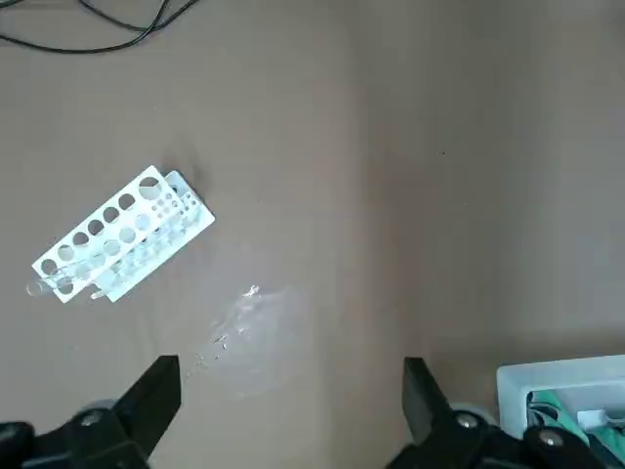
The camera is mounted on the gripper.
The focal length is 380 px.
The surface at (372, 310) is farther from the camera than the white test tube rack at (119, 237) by 114 millimeters.
